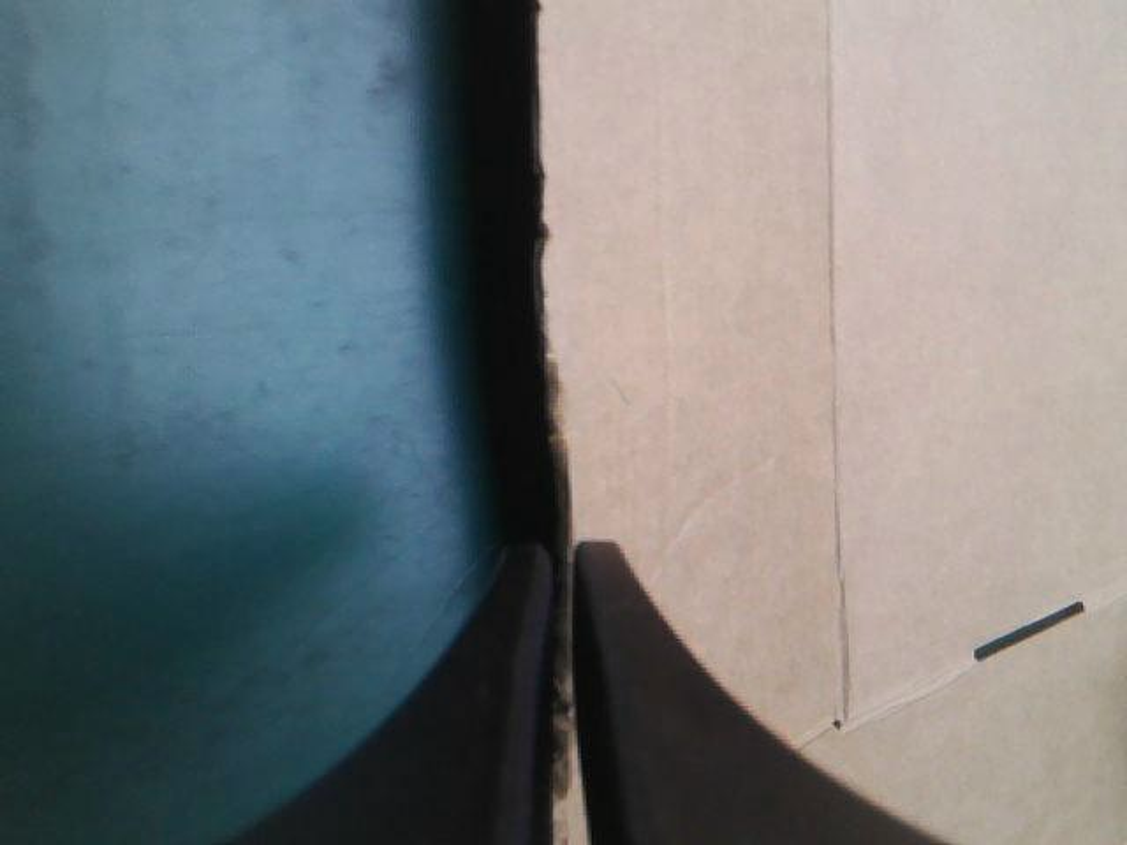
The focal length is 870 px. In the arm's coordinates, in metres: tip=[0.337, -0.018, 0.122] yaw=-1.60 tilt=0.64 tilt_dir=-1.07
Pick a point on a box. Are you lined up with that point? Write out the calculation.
Box: pixel (795, 354)
Spot straight below the gripper: (410, 534)
Offset right in the image ≈ 0.105 m
Offset up in the image ≈ 0.030 m
Image right, in the arm's axes = (cos(yaw), sin(yaw)) = (cos(-1.60), sin(-1.60)) = (-0.029, -1.000)
Image up, in the arm's axes = (-sin(yaw), cos(yaw)) = (1.000, -0.029)
Move = offset right × image right + offset up × image up = 0.105 × (-0.029, -1.000) + 0.030 × (1.000, -0.029) = (0.027, -0.106) m
New position = tip + move = (0.337, -0.018) + (0.027, -0.106) = (0.364, -0.124) m
Length of the move = √(0.027² + (-0.106)²) = 0.109 m
Lined up (within 0.02 m)? 0.109 ≥ 0.02, so no
